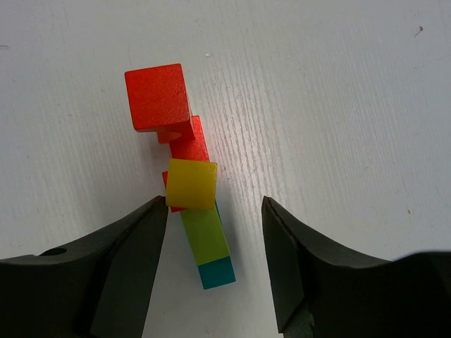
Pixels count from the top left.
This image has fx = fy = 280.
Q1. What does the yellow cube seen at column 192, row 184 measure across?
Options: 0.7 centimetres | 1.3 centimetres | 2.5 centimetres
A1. 2.5 centimetres

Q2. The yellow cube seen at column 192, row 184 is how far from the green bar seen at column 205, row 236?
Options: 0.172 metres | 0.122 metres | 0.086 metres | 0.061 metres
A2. 0.061 metres

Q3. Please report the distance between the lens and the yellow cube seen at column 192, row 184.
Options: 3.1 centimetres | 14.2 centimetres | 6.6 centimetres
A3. 14.2 centimetres

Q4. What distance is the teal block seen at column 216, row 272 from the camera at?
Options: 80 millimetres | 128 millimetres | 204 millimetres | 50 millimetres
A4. 204 millimetres

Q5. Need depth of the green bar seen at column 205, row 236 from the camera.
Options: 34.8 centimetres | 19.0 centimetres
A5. 19.0 centimetres

